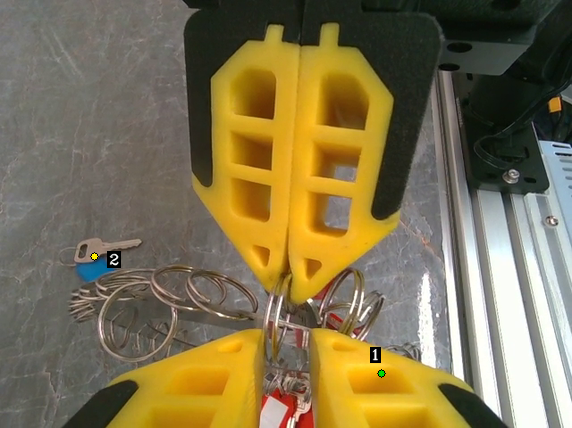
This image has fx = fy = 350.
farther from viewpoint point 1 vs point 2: point 2
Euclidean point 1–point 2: 280 millimetres
